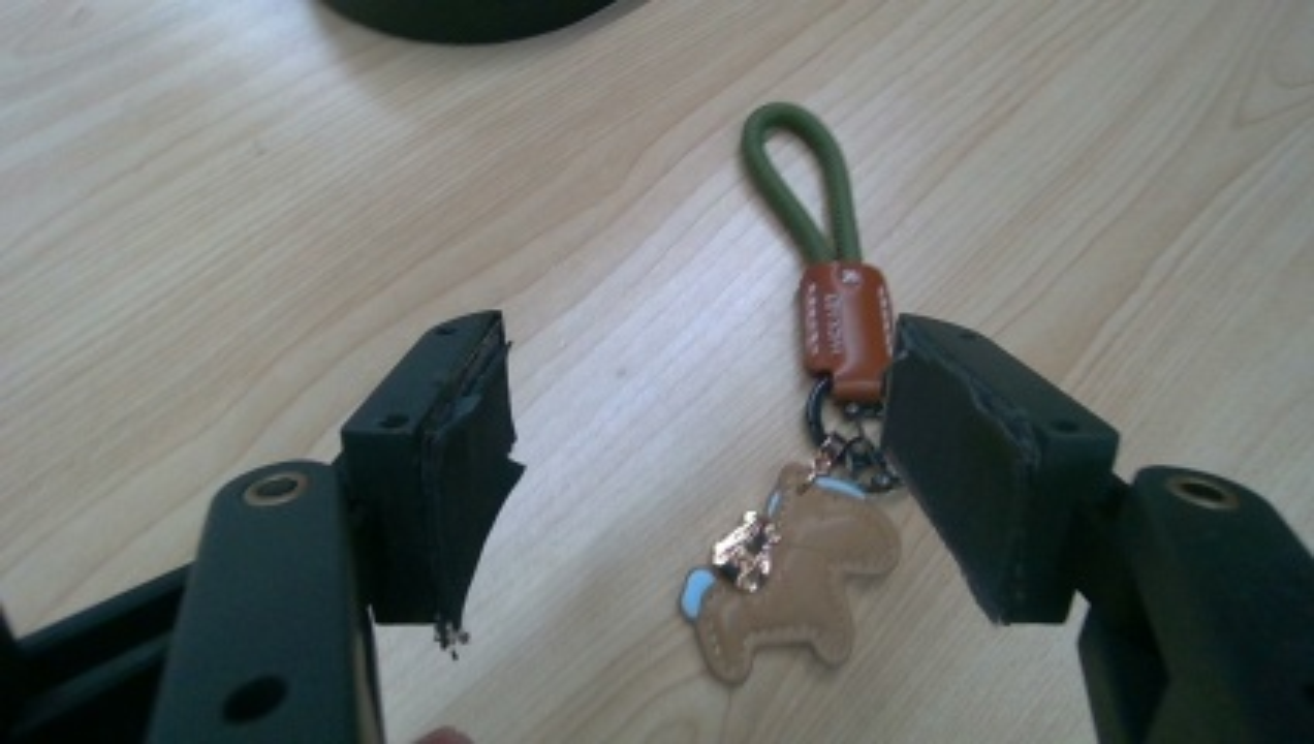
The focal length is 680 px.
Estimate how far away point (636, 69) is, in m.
0.23
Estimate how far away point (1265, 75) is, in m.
0.24
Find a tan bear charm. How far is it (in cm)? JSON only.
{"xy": [763, 599], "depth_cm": 16.6}
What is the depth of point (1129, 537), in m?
0.07
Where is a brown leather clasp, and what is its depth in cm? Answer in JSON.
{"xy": [847, 305], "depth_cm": 19.1}
